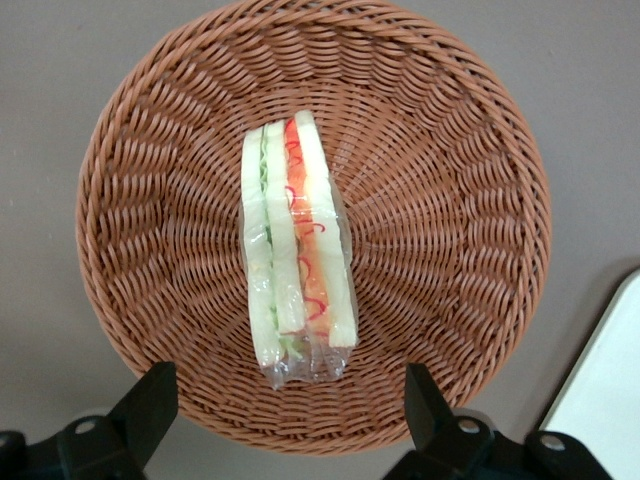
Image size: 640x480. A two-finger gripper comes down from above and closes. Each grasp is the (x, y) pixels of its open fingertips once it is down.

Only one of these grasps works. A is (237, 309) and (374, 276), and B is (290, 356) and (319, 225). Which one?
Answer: A

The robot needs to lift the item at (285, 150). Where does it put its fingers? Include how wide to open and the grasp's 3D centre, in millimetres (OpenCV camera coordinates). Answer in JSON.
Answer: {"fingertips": [[227, 279], [367, 264]], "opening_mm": 71, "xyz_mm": [-13, 13, 195]}

